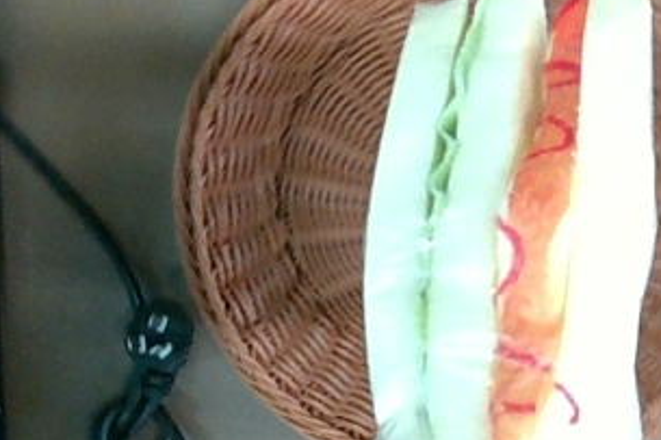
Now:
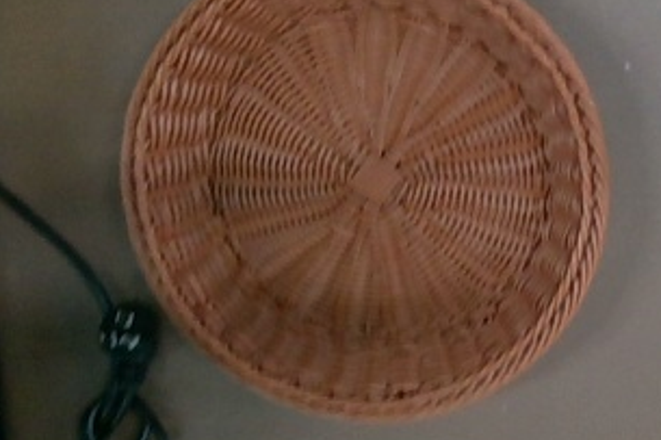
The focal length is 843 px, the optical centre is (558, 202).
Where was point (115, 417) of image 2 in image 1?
[134, 425]
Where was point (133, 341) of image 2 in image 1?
[164, 350]
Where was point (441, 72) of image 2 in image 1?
hidden
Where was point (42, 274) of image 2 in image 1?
[67, 252]
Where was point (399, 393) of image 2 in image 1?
out of view
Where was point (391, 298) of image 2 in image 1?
hidden
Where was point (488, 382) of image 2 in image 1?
out of view
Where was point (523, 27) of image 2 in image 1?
out of view
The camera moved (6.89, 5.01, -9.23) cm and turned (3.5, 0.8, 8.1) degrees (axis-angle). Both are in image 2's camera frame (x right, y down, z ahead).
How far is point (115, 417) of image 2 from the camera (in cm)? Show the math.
Same point in image 1: (134, 425)
Lens distortion: small
Without the rotation = (134, 425) rotated by (-3.5, -0.8, -8.1) degrees = (151, 543)
Disparity in y = 543 - 417 = 126 px
Pixels from centre = 543 - 202 = 341 px
Depth = (focal length * move down - pixels from centre * move ahead) / disparity = (843 * 5.01 - 341 * (-9.23)) / 126 = (4223.43 - (-3147.43)) / 126 = 7370.86 / 126 = 58.5 cm
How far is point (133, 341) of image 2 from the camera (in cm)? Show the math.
Same point in image 1: (164, 350)
Lens distortion: small
Without the rotation = (164, 350) rotated by (-3.5, -0.8, -8.1) degrees = (173, 461)
Disparity in y = 461 - 341 = 120 px
Pixels from centre = 461 - 202 = 259 px
Depth = (focal length * move down - pixels from centre * move ahead) / disparity = (843 * 5.01 - 259 * (-9.23)) / 120 = (4223.43 - (-2390.57)) / 120 = 6614 / 120 = 55.1 cm
